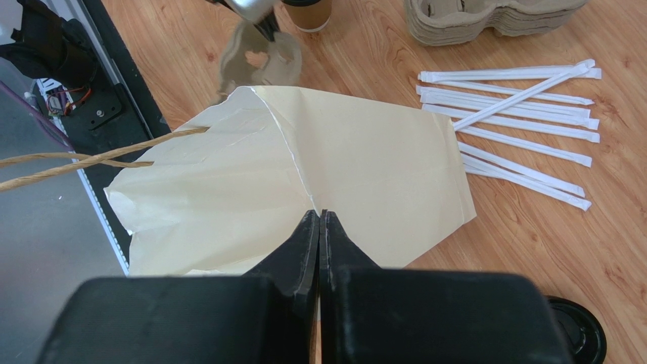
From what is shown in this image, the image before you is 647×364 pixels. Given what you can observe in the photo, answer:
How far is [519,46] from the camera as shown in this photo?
47.4 centimetres

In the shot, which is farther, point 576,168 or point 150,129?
point 150,129

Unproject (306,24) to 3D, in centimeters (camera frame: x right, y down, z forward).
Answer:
(-1.9, -23.7, 49.2)

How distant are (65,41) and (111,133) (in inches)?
5.64

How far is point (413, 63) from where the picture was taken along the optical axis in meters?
0.49

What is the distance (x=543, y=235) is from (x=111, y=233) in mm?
633

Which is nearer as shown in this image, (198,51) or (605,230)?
(605,230)

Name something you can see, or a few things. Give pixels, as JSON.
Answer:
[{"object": "grey pulp cup carrier", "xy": [255, 60]}, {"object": "cream paper bag", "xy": [364, 151]}]

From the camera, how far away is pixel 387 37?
0.50 m

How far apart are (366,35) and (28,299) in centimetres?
67.3

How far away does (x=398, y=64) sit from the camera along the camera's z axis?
49.3cm

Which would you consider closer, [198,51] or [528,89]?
[528,89]

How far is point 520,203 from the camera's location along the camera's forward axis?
0.45m

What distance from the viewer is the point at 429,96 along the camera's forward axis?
47.8 centimetres

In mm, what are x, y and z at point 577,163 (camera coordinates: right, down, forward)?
(356, -24, 444)

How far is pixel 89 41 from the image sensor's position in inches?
22.06

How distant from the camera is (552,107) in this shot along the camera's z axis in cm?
45.5

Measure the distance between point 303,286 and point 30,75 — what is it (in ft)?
1.96
